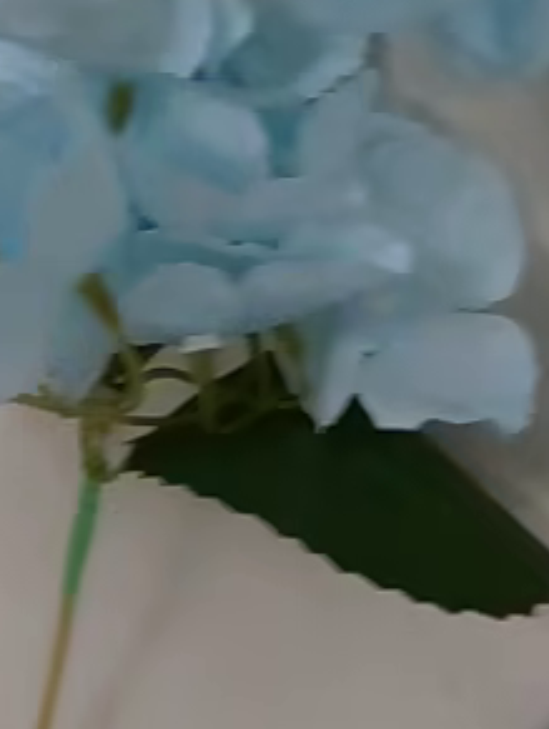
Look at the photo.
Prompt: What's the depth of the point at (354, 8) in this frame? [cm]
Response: 14.0

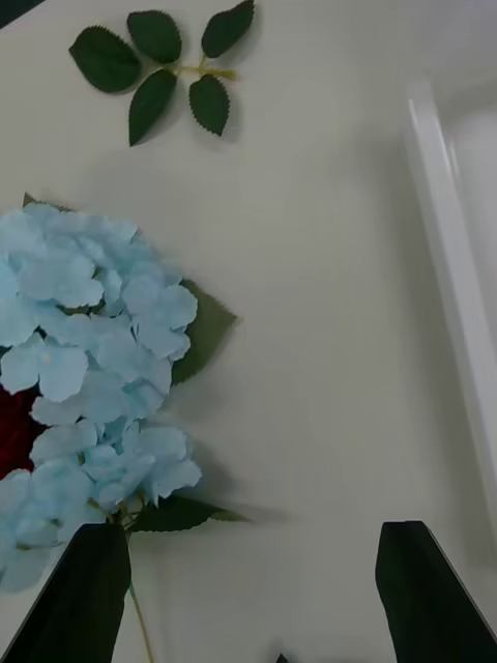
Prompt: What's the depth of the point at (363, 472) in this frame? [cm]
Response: 28.2

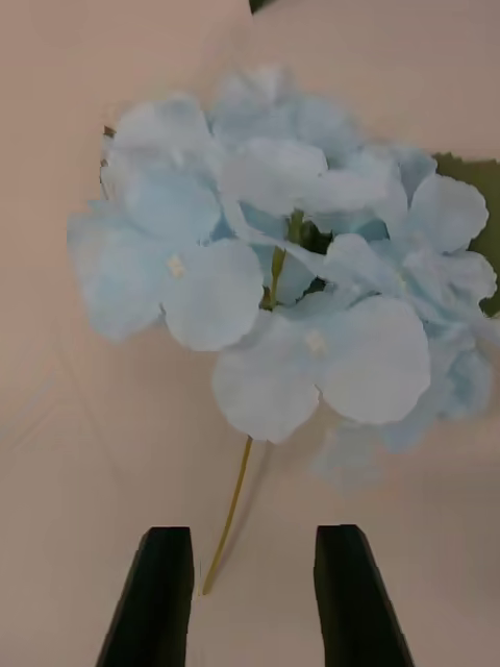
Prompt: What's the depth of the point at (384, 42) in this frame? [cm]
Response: 17.3

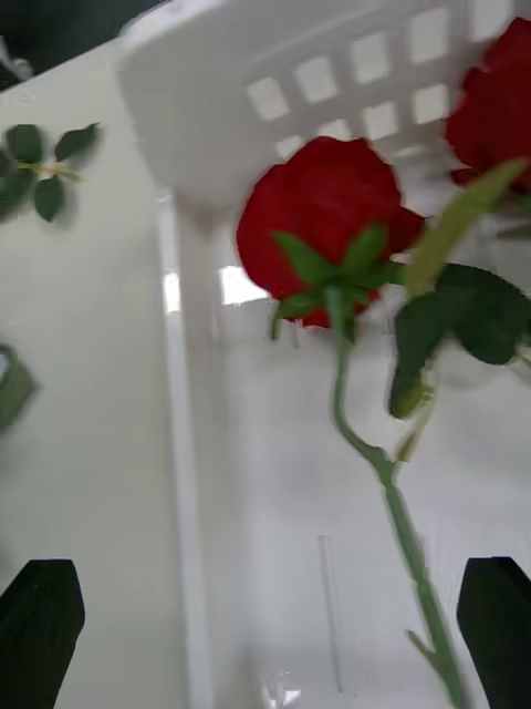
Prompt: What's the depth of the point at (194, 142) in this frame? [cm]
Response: 23.8

